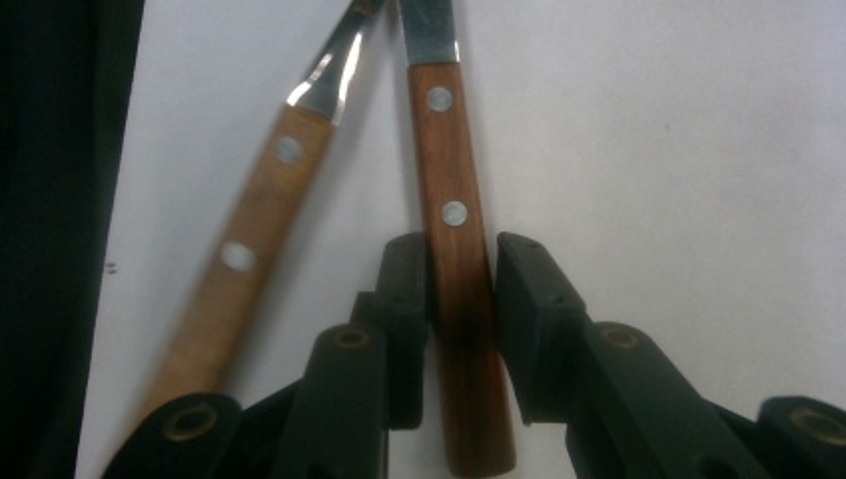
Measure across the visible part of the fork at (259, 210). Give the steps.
Physical span ≈ 1.4 cm
Edge pixels: (238, 200), (290, 225)
Span in pixels = sqrt((290 - 238)^2 + (225 - 200)^2) = 58 px
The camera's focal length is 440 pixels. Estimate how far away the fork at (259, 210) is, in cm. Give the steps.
Depth = focal length * physical span / span in pixels = 440 * 1.4 / 58 = 10.6 cm
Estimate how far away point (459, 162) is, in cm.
9.2
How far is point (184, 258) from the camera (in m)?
0.11
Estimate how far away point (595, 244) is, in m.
0.12
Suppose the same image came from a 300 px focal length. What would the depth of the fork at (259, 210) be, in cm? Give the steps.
Depth = focal length * physical span / span in pixels = 300 * 1.4 / 58 = 7.2 cm
